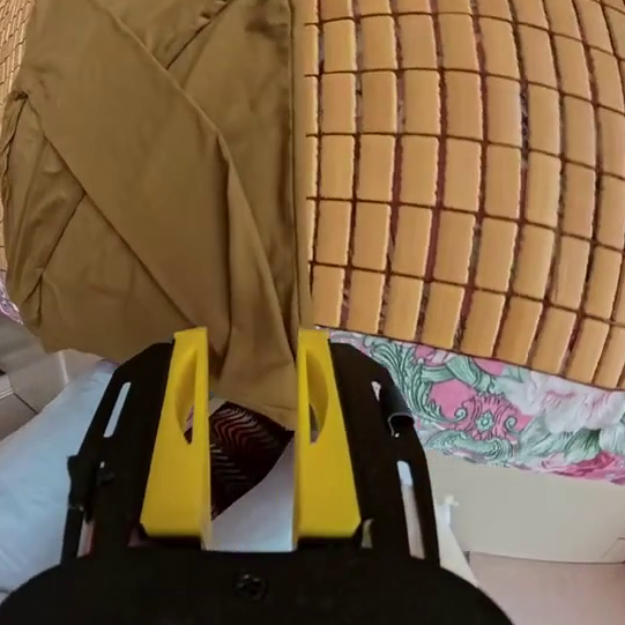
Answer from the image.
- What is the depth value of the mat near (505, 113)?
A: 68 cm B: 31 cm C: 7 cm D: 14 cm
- D: 14 cm
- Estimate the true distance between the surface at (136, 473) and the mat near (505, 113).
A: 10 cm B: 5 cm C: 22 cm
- C: 22 cm
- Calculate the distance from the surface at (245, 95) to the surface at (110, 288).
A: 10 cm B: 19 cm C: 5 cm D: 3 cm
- B: 19 cm
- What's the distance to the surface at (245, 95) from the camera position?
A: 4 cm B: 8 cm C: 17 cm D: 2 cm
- C: 17 cm
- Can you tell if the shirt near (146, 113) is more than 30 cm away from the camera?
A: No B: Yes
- A: No
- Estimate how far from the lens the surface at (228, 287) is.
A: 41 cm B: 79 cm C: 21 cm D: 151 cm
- C: 21 cm
